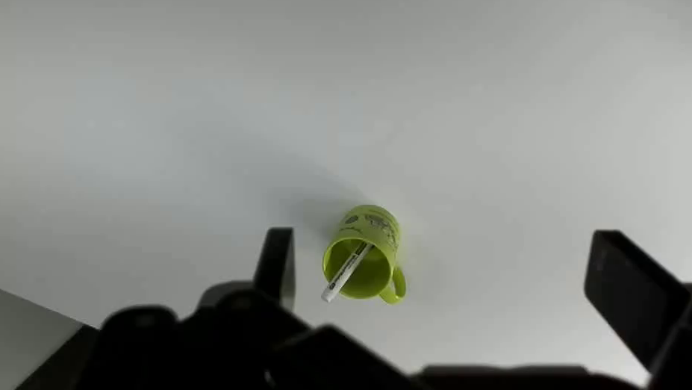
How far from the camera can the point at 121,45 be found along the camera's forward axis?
70.7 centimetres

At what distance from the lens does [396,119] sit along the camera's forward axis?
26.34 inches

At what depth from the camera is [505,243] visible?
70.4cm

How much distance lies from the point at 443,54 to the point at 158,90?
37.2cm

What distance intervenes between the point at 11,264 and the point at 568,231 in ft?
2.819

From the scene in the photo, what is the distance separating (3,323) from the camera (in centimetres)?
122.5

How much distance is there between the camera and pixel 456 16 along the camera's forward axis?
60.8 cm

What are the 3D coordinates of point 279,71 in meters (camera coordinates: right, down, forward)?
(-0.083, -0.154, 0.676)

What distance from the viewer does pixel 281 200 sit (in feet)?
2.452

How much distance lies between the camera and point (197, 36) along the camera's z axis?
681 mm

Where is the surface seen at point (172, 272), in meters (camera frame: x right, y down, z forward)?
(-0.266, 0.118, 0.837)

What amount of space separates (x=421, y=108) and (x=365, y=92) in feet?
0.232

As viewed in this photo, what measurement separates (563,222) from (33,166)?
0.751 m

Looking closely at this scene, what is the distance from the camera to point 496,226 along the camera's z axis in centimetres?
69.8

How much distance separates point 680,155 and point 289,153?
461 millimetres

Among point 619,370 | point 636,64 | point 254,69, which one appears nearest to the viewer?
point 636,64

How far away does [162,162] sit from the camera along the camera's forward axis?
30.05 inches

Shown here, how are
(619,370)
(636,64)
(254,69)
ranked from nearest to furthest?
(636,64)
(254,69)
(619,370)

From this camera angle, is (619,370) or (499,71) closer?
(499,71)

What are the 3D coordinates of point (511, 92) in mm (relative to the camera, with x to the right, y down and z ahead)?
(190, -118, 628)

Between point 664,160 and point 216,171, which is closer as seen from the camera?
point 664,160

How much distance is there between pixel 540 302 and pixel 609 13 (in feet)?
1.199
